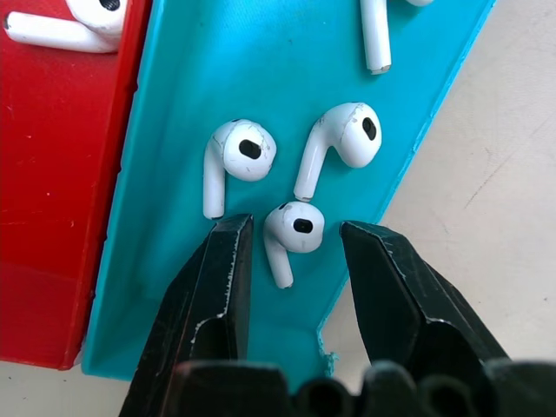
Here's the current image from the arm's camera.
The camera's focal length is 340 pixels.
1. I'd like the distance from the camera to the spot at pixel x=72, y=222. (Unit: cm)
Around 10.2 cm
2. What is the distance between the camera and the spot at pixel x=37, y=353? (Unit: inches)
Around 3.5 in
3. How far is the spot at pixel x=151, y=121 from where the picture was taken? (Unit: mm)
Around 73 mm
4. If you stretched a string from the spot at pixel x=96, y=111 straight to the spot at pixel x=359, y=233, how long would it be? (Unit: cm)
Around 7.5 cm
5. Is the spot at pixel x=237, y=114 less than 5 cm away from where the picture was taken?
No
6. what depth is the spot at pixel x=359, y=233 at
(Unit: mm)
Around 88 mm
